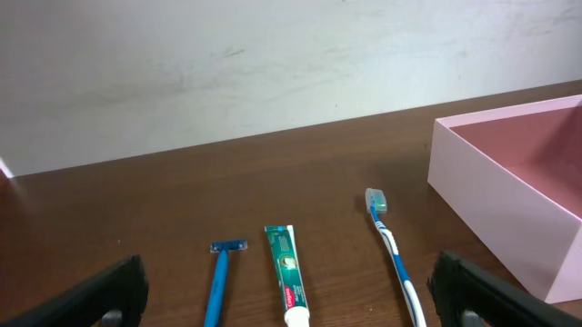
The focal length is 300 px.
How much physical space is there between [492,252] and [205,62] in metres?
0.521

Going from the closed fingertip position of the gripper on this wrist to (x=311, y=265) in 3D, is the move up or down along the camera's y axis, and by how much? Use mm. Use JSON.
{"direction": "down", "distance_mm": 73}

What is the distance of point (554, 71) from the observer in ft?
2.066

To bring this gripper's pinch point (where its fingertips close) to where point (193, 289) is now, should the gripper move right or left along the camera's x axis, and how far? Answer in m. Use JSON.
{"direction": "left", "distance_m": 0.101}

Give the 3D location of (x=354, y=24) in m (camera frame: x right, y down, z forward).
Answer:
(0.115, -0.258, 0.543)

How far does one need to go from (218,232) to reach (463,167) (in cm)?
29.6

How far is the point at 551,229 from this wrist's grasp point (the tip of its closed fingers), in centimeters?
23.0

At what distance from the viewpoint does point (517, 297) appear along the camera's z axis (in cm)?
6.4

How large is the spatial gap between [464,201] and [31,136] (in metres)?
0.762

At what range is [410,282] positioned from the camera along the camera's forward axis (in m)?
0.264

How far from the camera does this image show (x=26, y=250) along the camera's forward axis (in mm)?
400

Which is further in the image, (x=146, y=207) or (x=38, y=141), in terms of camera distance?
(x=38, y=141)

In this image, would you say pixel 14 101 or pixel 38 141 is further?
pixel 38 141

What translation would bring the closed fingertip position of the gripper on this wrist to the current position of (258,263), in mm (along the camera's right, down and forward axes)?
(-35, 75, 227)

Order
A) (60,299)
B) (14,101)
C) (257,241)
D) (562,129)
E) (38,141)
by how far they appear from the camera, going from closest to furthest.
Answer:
(60,299), (257,241), (562,129), (14,101), (38,141)

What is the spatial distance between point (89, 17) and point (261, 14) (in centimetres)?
28.9

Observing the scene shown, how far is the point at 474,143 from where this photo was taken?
377mm

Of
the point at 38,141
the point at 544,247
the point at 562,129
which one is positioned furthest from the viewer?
the point at 38,141

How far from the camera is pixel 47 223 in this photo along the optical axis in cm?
44.9

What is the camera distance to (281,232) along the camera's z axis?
0.345 meters

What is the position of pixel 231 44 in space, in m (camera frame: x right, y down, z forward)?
(-0.110, -0.220, 0.537)

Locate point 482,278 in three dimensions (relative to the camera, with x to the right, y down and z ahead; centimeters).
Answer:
(4.8, 2.9, 7.3)

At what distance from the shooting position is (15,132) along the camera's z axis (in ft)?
1.886

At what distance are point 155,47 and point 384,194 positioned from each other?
18.26 inches

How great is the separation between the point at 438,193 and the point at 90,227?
48.8cm

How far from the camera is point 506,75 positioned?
24.51 inches

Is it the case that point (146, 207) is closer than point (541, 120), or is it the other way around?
point (541, 120)
